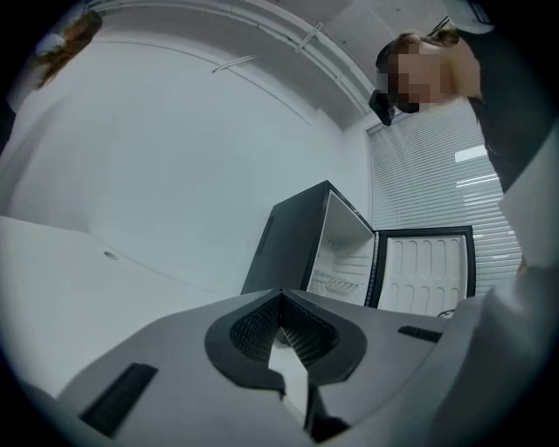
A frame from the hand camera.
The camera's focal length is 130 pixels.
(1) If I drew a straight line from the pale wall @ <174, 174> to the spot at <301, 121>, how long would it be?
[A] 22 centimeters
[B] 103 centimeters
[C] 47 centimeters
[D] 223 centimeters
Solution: [B]
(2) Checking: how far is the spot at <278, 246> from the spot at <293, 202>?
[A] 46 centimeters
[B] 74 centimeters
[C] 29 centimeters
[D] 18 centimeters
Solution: [D]
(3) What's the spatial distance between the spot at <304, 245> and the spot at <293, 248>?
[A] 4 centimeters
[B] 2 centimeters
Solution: [A]
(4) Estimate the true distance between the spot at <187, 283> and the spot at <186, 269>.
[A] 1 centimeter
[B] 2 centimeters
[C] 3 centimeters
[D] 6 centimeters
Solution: [D]
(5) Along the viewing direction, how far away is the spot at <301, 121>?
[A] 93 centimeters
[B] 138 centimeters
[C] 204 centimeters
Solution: [A]
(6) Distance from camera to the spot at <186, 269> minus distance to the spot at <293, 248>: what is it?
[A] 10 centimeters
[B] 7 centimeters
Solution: [B]
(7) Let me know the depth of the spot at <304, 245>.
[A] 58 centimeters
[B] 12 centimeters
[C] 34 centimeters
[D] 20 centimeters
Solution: [C]
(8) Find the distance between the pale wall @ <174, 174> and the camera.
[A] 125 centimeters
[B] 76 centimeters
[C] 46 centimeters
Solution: [C]
